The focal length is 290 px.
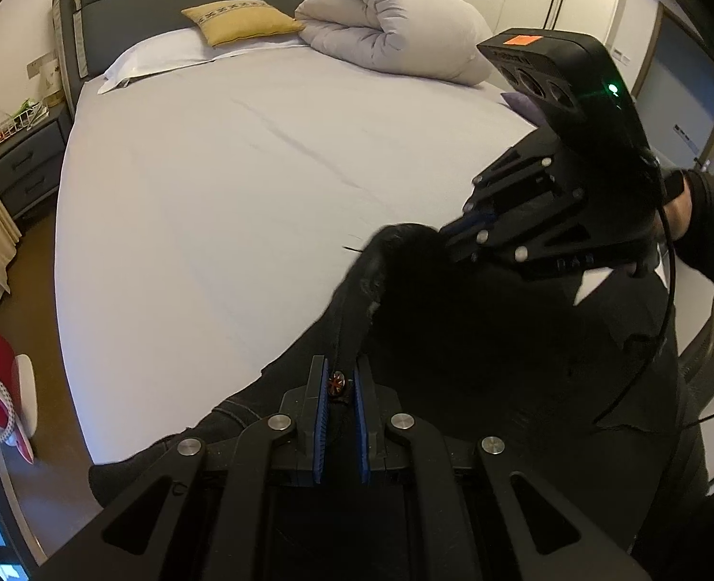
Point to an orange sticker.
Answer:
(523, 40)

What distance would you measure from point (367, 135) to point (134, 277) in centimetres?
41.3

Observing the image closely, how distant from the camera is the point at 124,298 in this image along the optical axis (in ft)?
0.700

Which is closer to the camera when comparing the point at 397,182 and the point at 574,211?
the point at 574,211

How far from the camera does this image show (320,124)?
1.492 ft

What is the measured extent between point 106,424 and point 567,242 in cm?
34.4

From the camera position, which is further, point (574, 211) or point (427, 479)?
point (574, 211)

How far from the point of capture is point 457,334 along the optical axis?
0.664 ft

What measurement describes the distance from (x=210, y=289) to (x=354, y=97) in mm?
570

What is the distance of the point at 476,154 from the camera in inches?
19.88

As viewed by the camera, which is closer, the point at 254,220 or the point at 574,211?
the point at 574,211

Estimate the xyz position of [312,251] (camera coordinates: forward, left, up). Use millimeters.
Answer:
(282, 43, 38)

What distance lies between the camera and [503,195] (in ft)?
0.624

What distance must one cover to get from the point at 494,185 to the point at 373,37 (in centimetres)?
92.5

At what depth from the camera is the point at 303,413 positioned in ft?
0.274

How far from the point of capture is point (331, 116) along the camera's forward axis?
484mm

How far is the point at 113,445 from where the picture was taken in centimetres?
14.4

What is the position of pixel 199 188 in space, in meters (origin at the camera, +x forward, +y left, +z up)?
(0.312, 0.194, 0.126)
